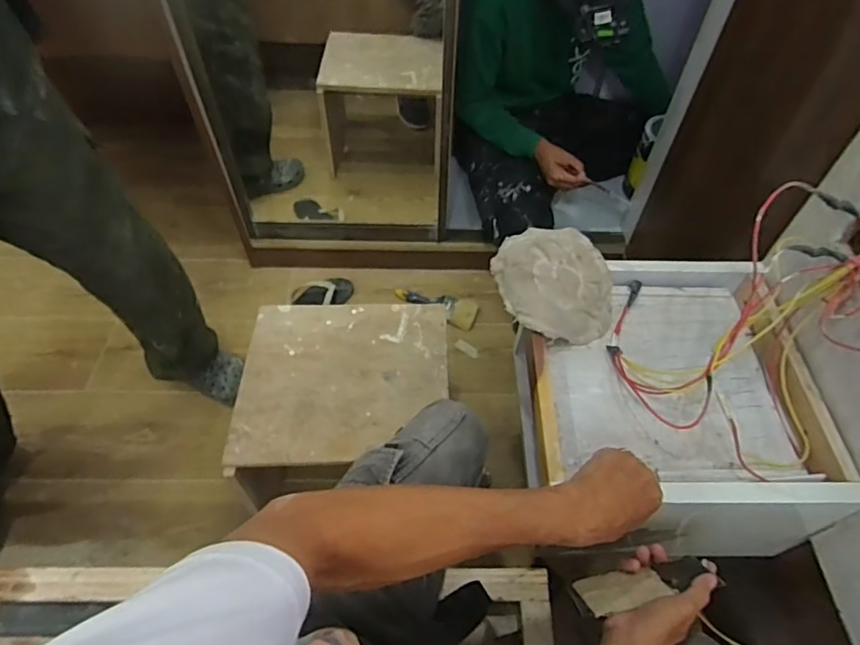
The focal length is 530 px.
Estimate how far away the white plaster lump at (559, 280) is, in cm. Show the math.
Opposite edges: (491, 275), (611, 276)
Actual size ≈ 16.7 cm
Size in the image = √((611 - 491)² + (276 - 275)²) = 120 px
Depth = focal length × actual size / size in the image = 530 × 16.7 / 120 = 73.8 cm
